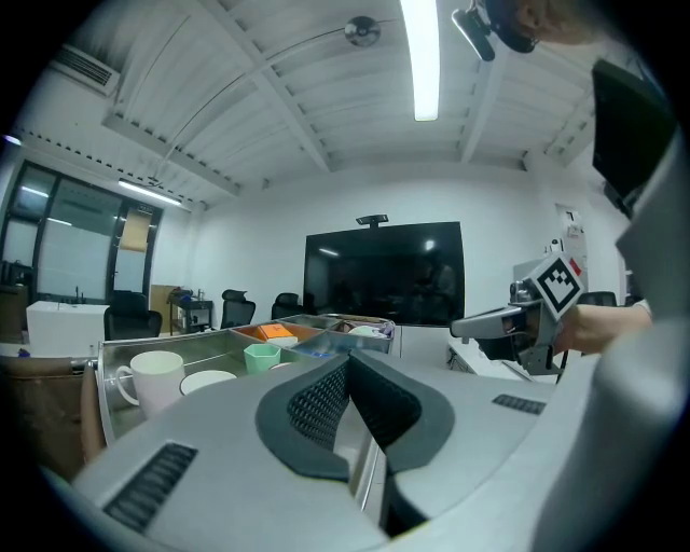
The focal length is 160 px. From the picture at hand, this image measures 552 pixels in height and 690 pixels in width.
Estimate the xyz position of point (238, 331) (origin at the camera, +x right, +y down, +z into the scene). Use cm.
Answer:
(-32.3, 17.1, 41.8)

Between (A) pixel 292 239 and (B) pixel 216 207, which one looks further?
(B) pixel 216 207

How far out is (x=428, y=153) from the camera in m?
1.543

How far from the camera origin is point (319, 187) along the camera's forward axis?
1.906 m

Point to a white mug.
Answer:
(151, 377)

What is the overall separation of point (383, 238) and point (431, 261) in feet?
1.203

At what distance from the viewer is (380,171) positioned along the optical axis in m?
1.701

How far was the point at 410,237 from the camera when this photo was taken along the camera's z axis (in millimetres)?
1049

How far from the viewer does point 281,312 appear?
1.745m

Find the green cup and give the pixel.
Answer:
[260,356]

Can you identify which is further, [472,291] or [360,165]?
[360,165]

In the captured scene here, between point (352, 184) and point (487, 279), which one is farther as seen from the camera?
point (352, 184)

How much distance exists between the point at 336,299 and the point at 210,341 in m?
0.941

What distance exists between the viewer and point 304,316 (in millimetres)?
789

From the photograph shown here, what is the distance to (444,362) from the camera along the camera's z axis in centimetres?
129.2

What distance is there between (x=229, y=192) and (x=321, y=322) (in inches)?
109.56

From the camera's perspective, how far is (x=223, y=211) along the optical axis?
246.3cm

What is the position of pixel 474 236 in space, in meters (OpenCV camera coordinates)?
(1.275, -0.377, 1.352)

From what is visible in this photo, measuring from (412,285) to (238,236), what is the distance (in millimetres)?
2537
